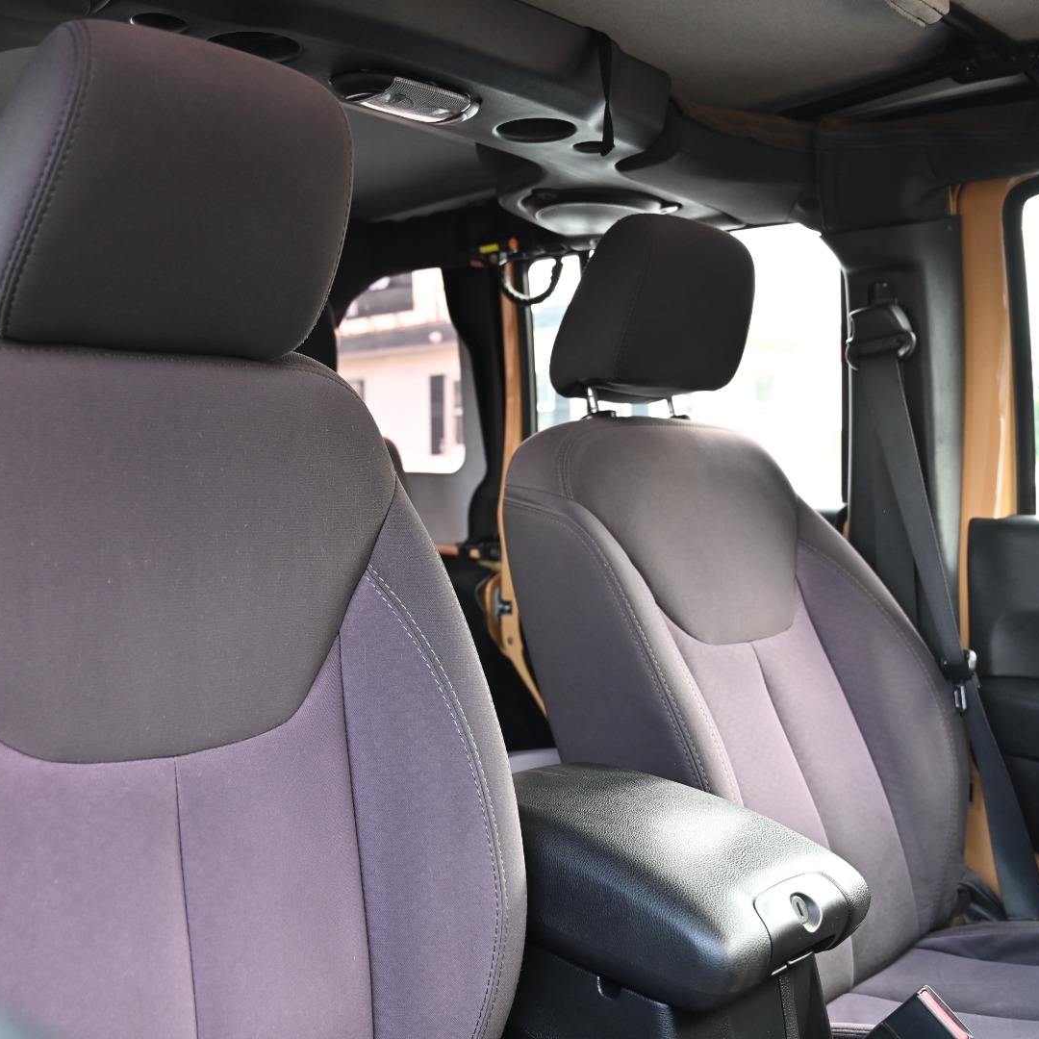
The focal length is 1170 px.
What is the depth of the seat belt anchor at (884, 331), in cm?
134.0
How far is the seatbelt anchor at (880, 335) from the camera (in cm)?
134.0
